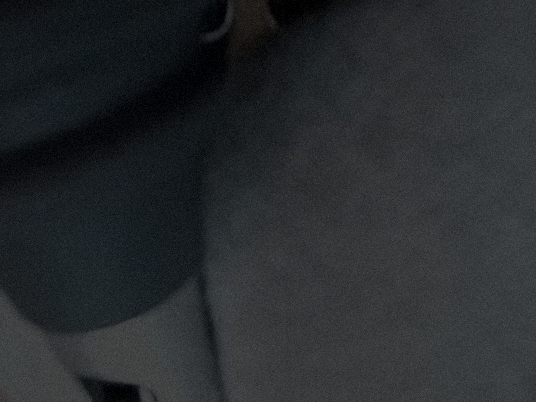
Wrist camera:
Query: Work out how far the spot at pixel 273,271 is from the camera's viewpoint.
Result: Around 7.3 cm
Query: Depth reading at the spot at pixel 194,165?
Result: Around 7.4 cm
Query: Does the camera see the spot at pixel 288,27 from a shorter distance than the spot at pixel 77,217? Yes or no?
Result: No
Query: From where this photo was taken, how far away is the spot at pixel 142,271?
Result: Around 7.0 cm
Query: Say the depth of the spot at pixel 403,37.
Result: Around 7.7 cm
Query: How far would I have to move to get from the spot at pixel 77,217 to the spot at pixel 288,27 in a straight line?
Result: Around 4.6 cm
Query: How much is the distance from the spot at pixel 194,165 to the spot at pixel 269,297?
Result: Around 2.1 cm
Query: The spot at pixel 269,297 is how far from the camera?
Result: Around 7.4 cm
